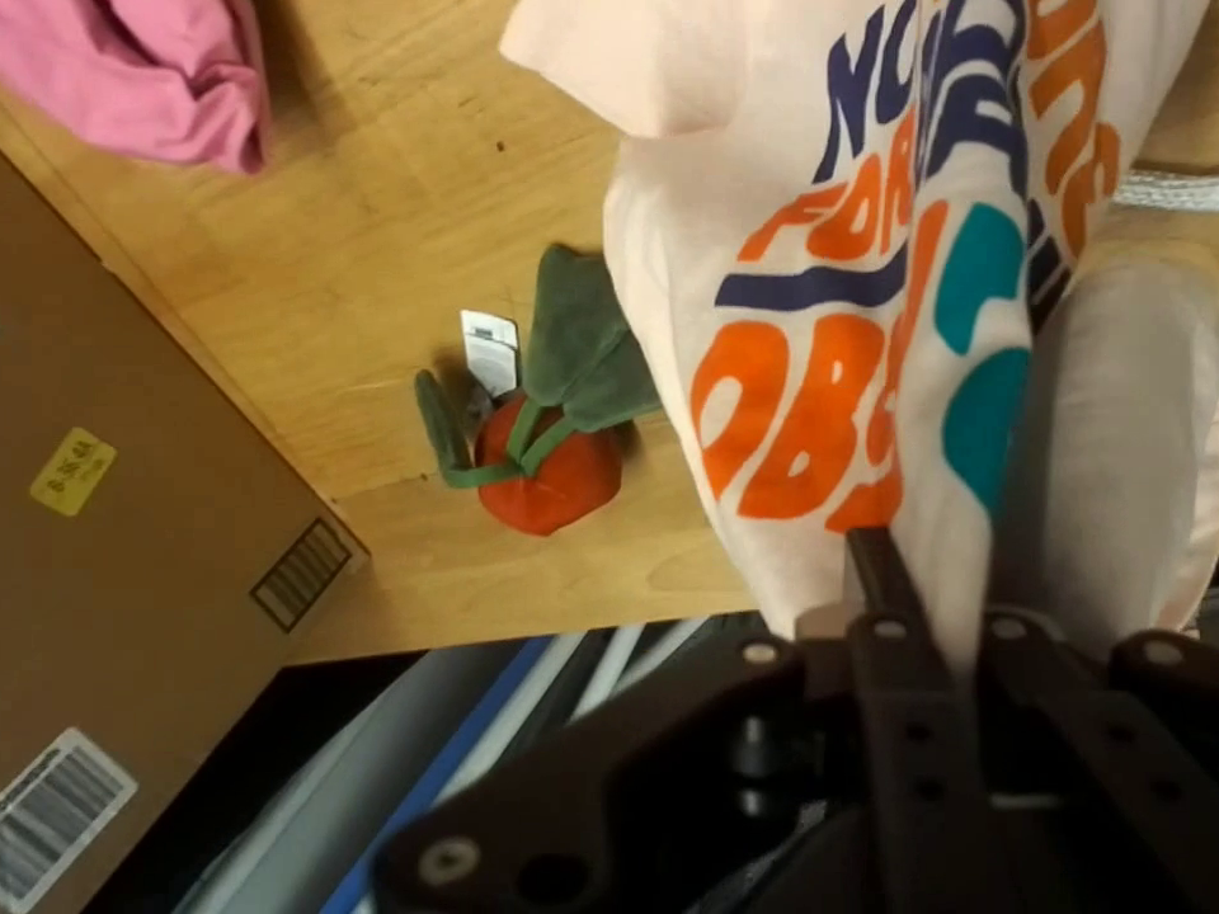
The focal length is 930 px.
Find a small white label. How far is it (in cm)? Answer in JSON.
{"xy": [19, 846], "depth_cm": 45.6}
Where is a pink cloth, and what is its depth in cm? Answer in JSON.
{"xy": [139, 67], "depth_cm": 39.2}
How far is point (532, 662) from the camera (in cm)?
137.3
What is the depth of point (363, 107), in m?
0.450
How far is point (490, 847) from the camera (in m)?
0.086
